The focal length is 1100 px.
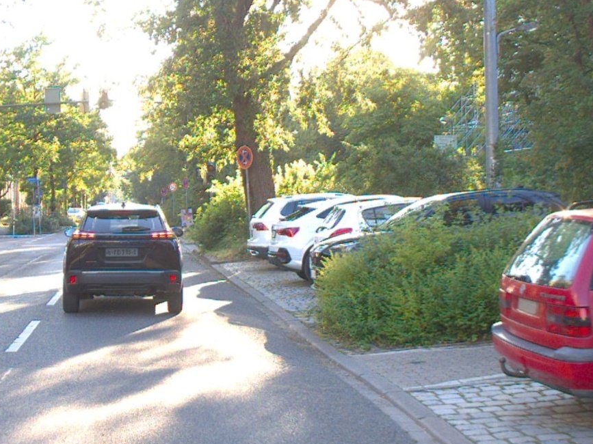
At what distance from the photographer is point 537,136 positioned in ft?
62.8

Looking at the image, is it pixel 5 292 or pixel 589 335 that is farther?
pixel 5 292

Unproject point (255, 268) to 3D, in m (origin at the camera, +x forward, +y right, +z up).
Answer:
(26.30, -0.97, -1.04)

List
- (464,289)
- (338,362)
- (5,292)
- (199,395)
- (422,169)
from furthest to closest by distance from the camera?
(422,169)
(5,292)
(464,289)
(338,362)
(199,395)

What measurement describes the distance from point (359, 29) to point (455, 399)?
20042 millimetres

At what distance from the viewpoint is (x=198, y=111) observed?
1068 inches

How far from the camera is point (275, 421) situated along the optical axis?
795cm

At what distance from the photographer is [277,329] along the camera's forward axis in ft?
47.0

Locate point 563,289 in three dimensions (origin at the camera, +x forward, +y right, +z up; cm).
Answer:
(769, 178, -43)

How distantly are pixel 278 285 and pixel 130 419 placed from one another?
1313 centimetres

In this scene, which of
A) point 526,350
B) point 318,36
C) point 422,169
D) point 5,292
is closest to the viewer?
point 526,350

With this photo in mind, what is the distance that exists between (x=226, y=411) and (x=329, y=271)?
632cm

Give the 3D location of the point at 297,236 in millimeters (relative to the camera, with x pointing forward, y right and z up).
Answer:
(20702, 9, -253)

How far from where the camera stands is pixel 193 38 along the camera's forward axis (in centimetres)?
3050

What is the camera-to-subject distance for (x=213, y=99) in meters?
26.7

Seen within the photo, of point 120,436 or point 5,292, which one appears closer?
point 120,436

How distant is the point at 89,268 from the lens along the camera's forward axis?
594 inches

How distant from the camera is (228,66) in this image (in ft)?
88.2

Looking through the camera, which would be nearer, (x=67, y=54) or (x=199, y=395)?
(x=199, y=395)

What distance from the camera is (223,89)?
27.0 metres

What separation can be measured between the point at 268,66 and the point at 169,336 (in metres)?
13.8

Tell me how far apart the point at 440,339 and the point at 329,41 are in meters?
16.9

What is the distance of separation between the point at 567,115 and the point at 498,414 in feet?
39.2
